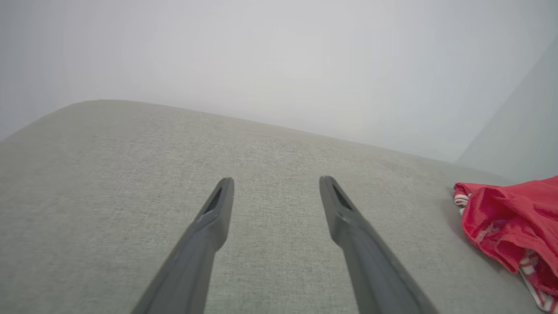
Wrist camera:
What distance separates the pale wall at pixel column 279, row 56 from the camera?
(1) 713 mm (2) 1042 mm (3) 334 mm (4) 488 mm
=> 4
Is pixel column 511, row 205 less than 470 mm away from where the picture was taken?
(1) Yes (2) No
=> 1
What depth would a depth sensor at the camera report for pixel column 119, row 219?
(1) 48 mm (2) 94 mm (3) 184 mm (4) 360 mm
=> 3
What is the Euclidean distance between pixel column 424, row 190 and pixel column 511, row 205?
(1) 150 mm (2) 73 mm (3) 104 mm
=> 3
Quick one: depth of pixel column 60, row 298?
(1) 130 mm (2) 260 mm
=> 1
